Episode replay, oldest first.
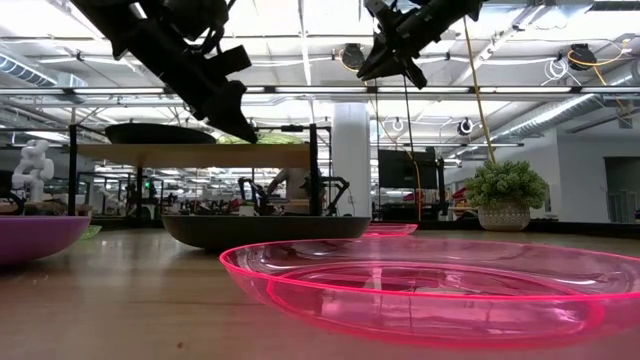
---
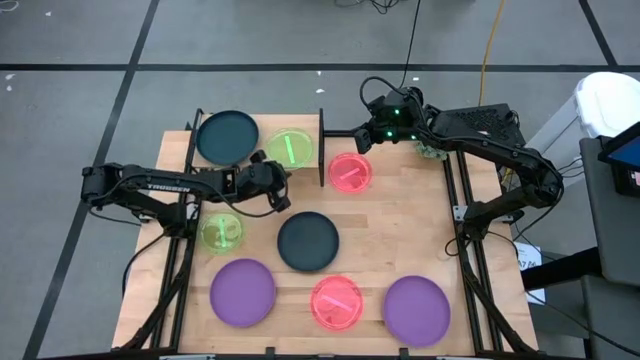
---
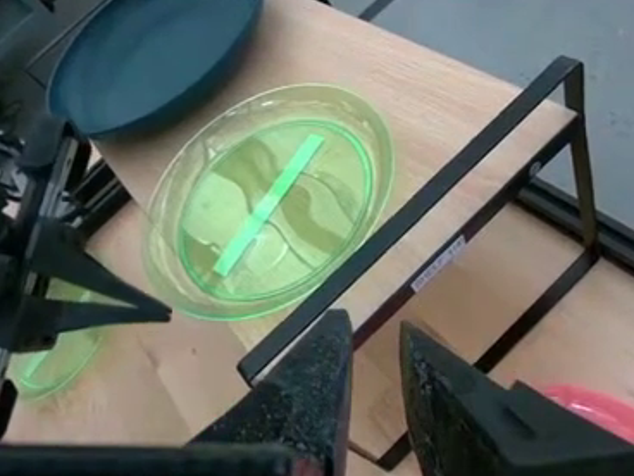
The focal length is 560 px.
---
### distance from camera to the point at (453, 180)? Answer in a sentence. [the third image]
The z-distance from the camera to the point at (453, 180) is 0.238 metres.

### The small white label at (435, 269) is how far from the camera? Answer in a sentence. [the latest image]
From where the picture was taken, the small white label at (435, 269) is about 0.266 metres away.

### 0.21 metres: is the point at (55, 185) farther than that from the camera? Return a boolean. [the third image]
True

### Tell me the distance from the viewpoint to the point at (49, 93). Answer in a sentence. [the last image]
The point at (49, 93) sits 0.438 metres from the camera.

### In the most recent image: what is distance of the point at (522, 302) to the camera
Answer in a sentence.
Measured from the camera, the point at (522, 302) is 0.381 metres away.

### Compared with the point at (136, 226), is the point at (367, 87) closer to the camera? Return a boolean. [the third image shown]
True

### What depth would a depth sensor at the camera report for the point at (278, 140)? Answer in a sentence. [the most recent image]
Relative to the camera, the point at (278, 140) sits at a depth of 0.345 metres.

